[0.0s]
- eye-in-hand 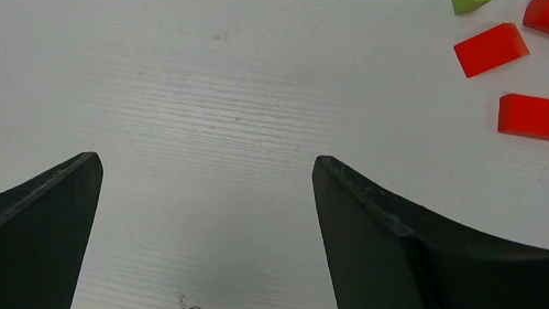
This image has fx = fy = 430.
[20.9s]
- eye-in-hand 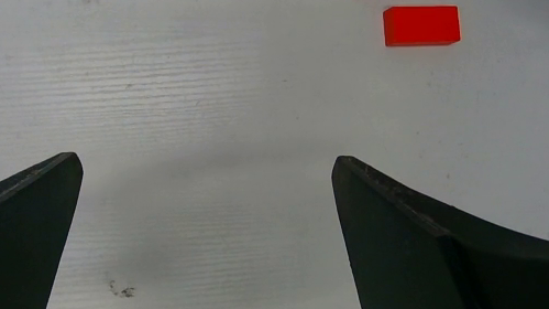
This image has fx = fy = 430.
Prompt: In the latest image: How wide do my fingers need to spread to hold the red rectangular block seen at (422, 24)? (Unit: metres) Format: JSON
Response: {"estimate_m": 0.027}

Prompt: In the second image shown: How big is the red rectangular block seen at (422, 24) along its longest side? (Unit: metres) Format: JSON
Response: {"estimate_m": 0.052}

